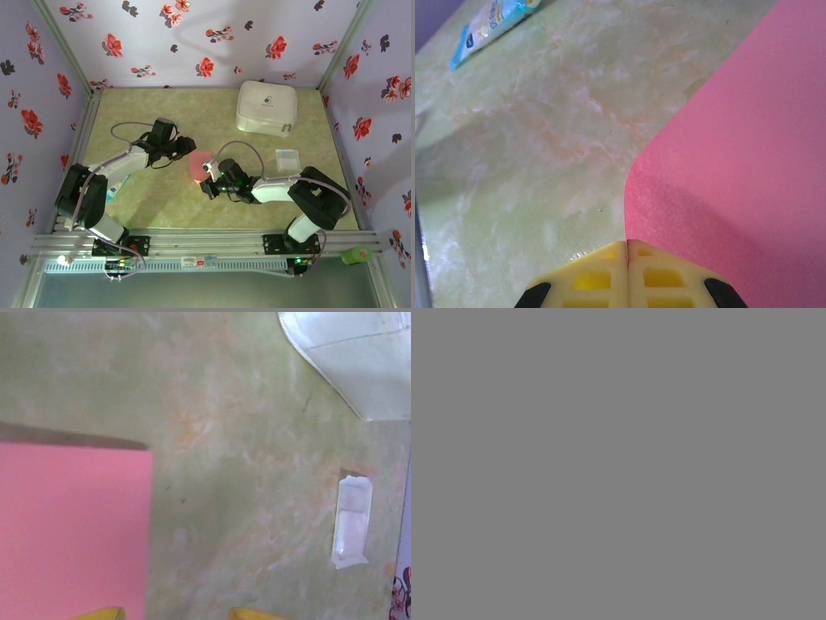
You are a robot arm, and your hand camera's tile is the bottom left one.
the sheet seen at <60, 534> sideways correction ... 0.06 meters left
